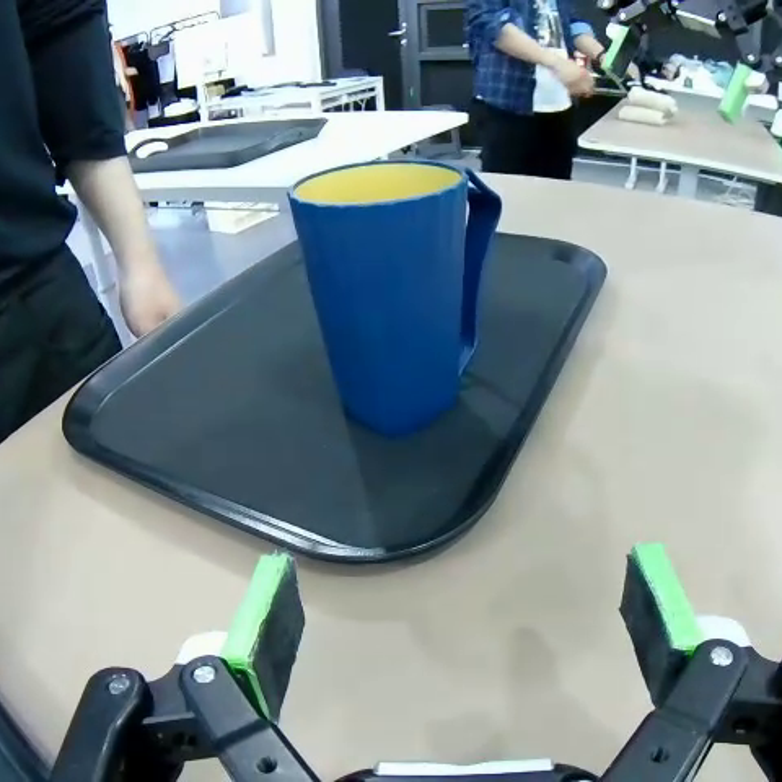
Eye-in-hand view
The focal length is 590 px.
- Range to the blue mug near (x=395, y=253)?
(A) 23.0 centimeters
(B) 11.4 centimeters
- (A) 23.0 centimeters
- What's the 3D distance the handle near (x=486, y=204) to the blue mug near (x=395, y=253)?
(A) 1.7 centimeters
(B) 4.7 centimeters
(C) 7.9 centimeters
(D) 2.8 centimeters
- (C) 7.9 centimeters
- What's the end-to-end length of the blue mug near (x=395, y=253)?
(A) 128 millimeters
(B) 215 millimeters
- (A) 128 millimeters
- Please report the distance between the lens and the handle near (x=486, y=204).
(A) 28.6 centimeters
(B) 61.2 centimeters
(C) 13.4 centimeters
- (A) 28.6 centimeters
